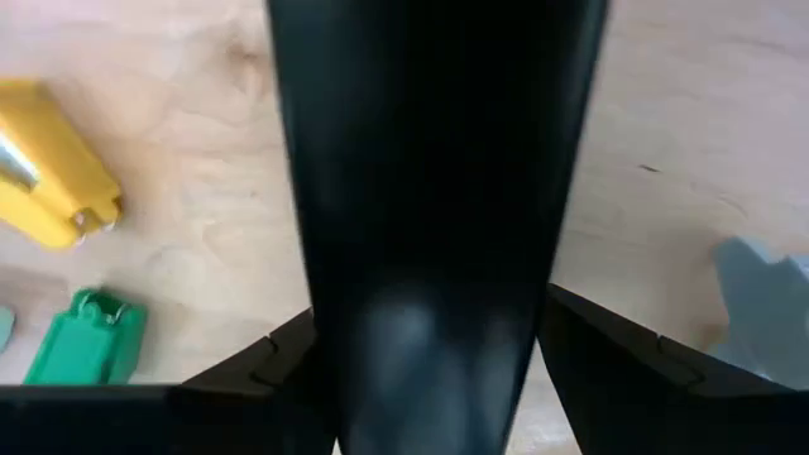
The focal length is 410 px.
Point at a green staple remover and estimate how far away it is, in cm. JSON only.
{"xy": [87, 340], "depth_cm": 10.8}
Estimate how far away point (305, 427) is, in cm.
6.7
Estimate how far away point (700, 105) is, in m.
0.080
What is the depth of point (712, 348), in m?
0.099
